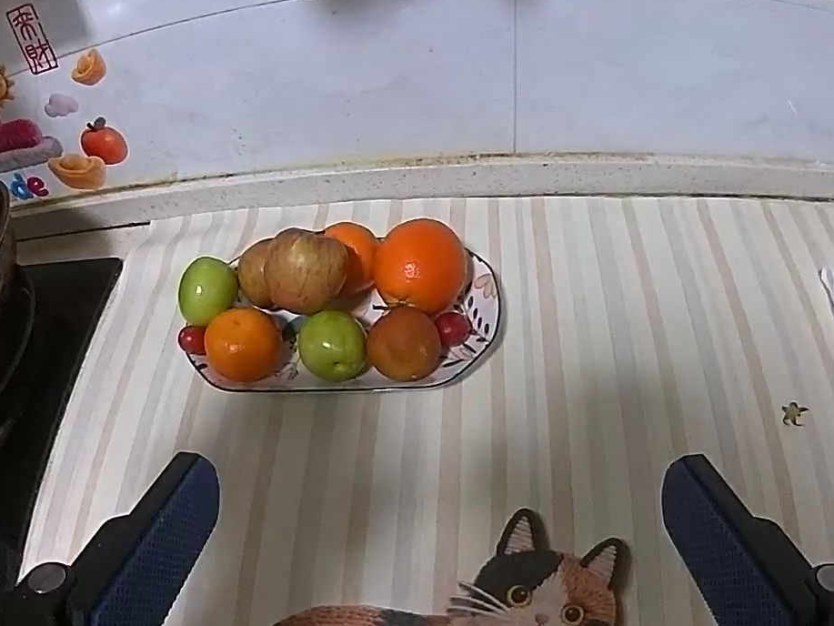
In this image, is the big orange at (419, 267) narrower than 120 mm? yes
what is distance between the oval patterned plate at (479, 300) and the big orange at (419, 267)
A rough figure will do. 72 mm
